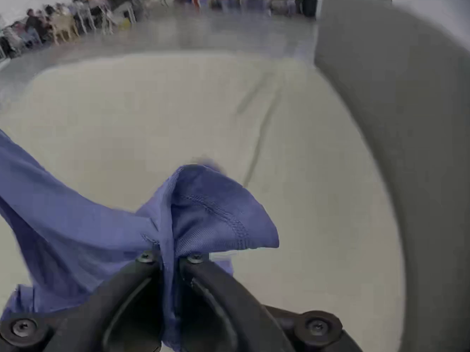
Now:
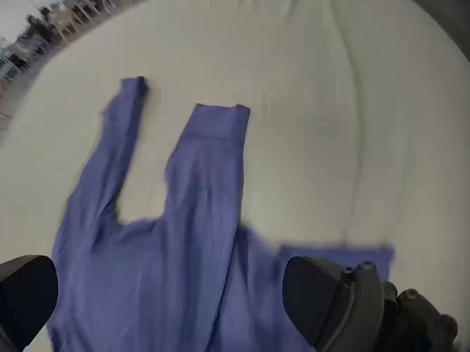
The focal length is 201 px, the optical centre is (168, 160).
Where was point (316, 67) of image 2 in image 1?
[227, 150]
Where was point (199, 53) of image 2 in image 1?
[168, 124]
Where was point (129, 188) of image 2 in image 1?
[113, 190]
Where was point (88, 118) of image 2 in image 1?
[88, 141]
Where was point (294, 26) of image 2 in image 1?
[228, 121]
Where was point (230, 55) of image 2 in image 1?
[185, 131]
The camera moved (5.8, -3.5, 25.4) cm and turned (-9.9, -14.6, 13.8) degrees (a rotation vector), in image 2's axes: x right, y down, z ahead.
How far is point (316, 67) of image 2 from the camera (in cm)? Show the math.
In image 1: (227, 150)
Lens distortion: too large to triangulate
Depth by eye ≈ 22.4 cm
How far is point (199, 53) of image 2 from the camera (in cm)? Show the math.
In image 1: (168, 124)
Lens distortion: too large to triangulate
Depth by eye ≈ 35.4 cm
